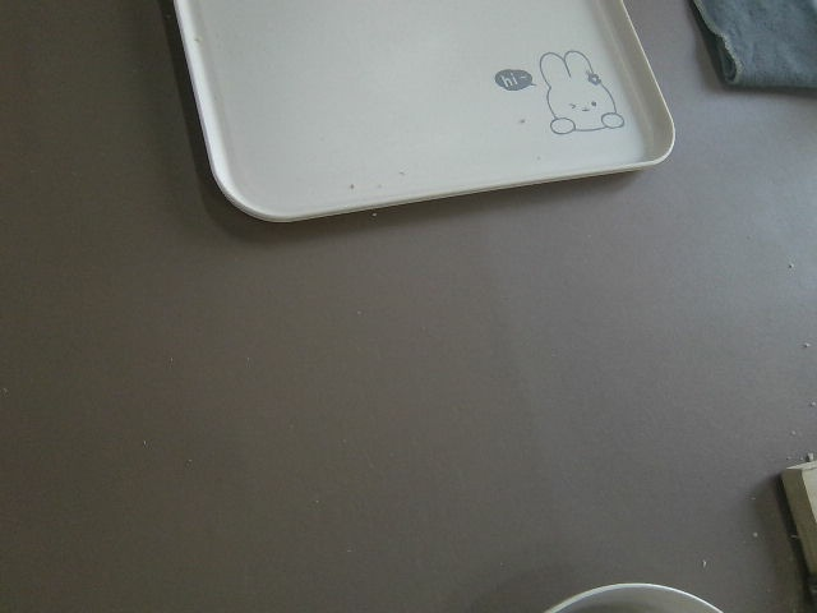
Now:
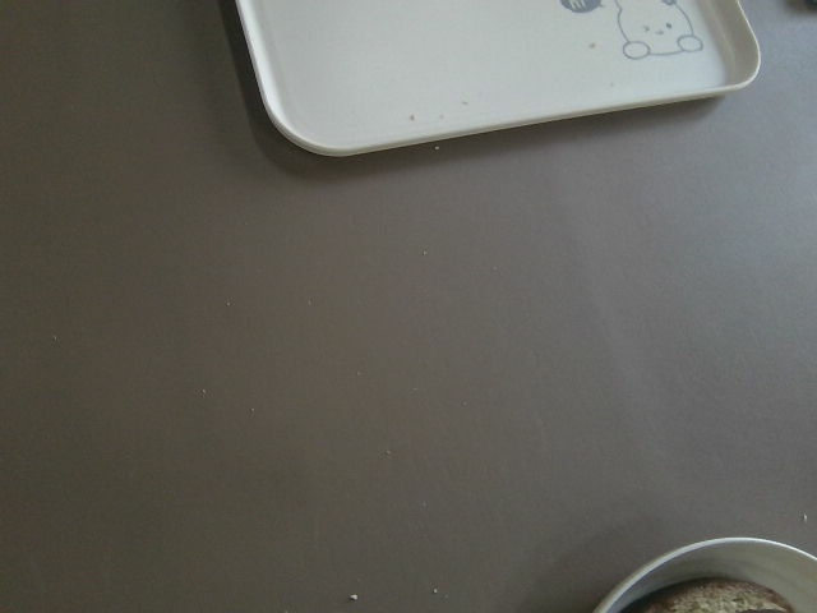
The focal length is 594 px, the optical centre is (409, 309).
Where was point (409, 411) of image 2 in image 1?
[338, 462]
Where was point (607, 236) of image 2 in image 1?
[529, 299]
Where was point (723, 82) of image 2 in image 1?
[641, 157]
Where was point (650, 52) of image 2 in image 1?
[575, 128]
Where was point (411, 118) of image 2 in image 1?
[351, 187]
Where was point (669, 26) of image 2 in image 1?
[594, 104]
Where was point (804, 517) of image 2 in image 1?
[704, 563]
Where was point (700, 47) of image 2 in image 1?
[621, 124]
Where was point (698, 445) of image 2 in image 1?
[608, 494]
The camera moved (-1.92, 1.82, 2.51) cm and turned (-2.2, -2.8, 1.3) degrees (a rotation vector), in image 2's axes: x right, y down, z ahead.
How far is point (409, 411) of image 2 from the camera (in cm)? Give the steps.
Match in image 1: (338, 462)
Lens distortion: small
With the camera's turn undone = (338, 462) rotated by (2.2, 2.8, -1.3) degrees = (371, 438)
Disparity in x = 371 - 409 = -38 px
Pixels from centre = 371 - 409 = -38 px
Depth = (focal length × move right - pixels from centre × move ahead) / disparity = (594 × (-1.92) - (-38) × 2.51) / (-38) = (-1140.48 - (-95.38)) / (-38) = -1045.1 / (-38) = 27.5 cm
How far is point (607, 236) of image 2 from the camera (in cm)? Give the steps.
Match in image 1: (529, 299)
Lens distortion: small
With the camera's turn undone = (529, 299) rotated by (2.2, 2.8, -1.3) degrees = (559, 273)
Disparity in x = 559 - 607 = -48 px
Pixels from centre = 559 - 409 = 150 px
Depth = (focal length × move right - pixels from centre × move ahead) / disparity = (594 × (-1.92) - 150 × 2.51) / (-48) = (-1140.48 - 376.5) / (-48) = -1516.98 / (-48) = 31.6 cm
